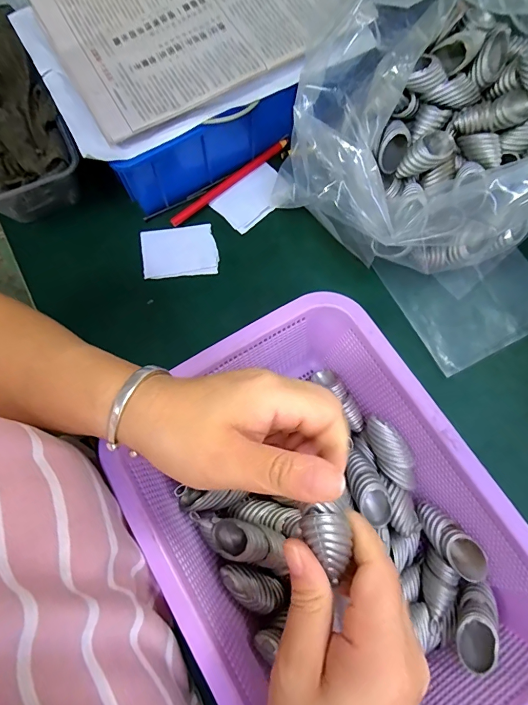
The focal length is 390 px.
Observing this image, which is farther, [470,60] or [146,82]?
[146,82]

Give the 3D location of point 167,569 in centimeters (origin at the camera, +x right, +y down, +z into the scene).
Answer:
(-6.2, 13.9, 25.0)

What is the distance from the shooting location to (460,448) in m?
0.277

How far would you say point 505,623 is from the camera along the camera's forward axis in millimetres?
284

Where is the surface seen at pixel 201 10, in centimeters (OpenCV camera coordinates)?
(-5.8, -32.0, 36.5)

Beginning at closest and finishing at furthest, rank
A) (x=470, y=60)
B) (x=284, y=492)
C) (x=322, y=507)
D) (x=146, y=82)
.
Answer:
1. (x=284, y=492)
2. (x=322, y=507)
3. (x=470, y=60)
4. (x=146, y=82)

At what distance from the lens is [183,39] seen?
14.08 inches

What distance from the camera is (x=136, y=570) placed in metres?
0.247

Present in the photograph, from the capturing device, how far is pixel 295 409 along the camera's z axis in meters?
0.193

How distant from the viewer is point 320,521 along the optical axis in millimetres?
187

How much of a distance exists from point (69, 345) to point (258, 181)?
0.301m

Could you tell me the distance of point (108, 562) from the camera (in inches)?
8.51

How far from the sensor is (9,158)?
1.311 ft

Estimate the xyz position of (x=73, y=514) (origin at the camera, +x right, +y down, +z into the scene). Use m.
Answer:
(-0.099, 0.084, 0.203)

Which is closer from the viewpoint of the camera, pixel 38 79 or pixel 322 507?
pixel 322 507

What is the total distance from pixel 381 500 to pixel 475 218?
0.776ft

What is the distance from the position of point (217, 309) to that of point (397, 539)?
0.260 meters

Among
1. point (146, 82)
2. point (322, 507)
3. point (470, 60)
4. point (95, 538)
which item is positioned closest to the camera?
point (322, 507)

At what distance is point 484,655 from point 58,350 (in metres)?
0.336

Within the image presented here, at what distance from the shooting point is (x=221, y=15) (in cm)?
36.1

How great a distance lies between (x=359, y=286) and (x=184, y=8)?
309mm

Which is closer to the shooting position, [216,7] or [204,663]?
[204,663]

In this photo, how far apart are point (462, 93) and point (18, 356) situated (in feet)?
1.242
